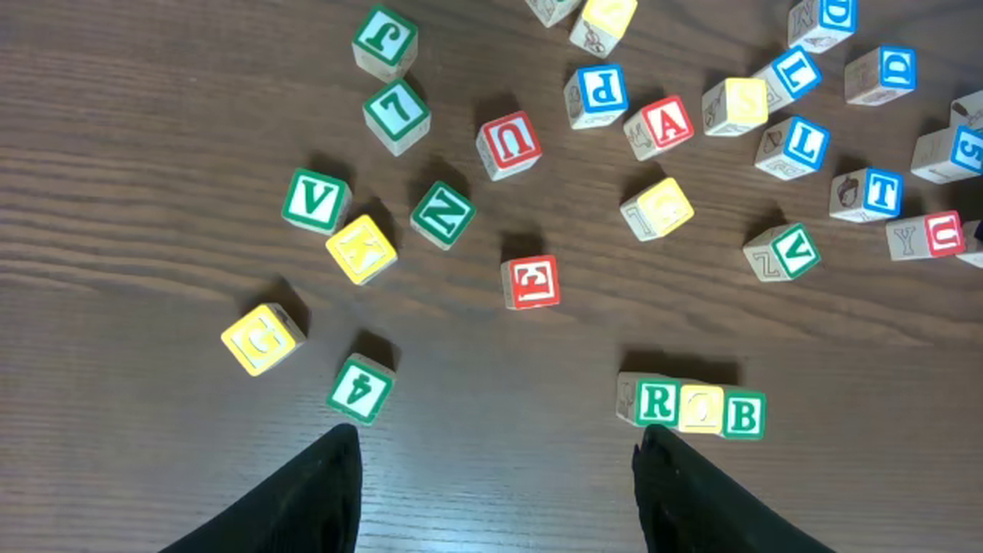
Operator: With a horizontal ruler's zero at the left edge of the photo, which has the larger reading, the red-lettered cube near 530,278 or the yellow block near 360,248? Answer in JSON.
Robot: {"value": "the red-lettered cube"}
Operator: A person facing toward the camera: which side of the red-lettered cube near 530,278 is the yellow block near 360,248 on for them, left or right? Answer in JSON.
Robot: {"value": "right"}
